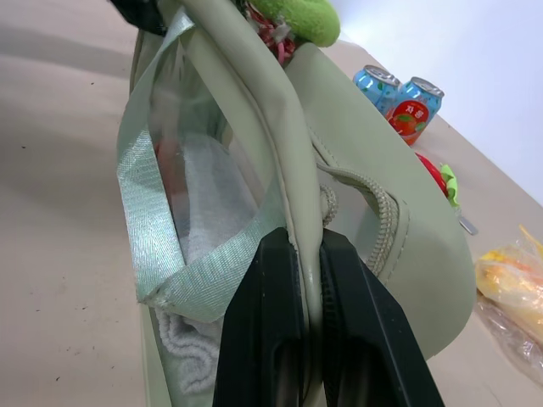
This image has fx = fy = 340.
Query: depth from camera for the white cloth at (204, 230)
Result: 14.8cm, roughly.
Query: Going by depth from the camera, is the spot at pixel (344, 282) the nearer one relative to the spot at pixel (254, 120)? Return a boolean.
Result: true
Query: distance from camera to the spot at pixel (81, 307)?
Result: The spot at pixel (81, 307) sits about 18.8cm away.
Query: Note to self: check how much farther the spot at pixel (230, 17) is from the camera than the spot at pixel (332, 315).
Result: Roughly 5.9cm farther from the camera.
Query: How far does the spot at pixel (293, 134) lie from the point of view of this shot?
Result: 9.9cm from the camera.
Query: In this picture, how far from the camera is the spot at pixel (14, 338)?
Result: 16.6cm, roughly.
